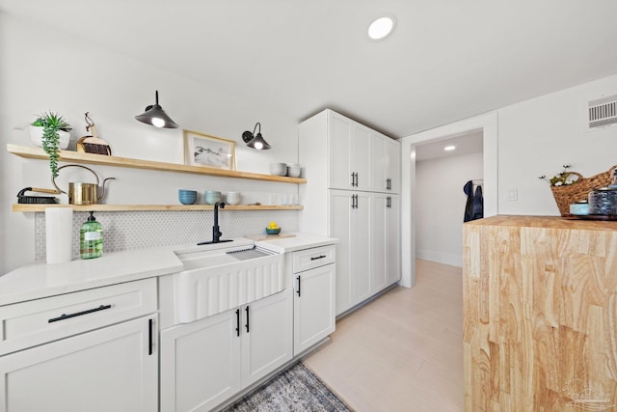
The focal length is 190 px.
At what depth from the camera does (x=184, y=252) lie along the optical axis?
4.75ft

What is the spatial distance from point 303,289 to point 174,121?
1.75 meters

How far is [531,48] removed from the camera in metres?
1.32

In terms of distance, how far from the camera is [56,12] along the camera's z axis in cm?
110

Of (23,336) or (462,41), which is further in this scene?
(462,41)

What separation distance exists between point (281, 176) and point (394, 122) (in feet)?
5.31

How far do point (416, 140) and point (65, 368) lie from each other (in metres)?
3.64

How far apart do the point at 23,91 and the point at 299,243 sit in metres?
1.95

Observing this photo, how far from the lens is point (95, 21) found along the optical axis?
1159mm

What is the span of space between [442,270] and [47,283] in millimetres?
4738

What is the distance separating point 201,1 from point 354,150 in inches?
67.5

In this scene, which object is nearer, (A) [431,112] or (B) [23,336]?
(B) [23,336]

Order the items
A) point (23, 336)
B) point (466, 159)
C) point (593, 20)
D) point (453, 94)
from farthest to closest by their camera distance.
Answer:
1. point (466, 159)
2. point (453, 94)
3. point (593, 20)
4. point (23, 336)

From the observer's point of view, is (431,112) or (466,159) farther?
(466,159)

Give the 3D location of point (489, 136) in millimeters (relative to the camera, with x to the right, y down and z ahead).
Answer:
(2037, -782, 2180)

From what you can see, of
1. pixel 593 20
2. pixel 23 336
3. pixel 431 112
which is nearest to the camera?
pixel 23 336

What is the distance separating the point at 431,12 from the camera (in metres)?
1.08

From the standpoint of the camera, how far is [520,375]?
93 cm

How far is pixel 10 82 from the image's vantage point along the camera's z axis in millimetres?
1115

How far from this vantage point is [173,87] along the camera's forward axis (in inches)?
62.6

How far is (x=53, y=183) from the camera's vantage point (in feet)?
3.85

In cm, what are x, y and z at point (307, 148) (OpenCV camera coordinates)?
(-2, -67, 226)

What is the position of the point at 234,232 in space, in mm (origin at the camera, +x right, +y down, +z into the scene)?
(-723, 255, 1896)
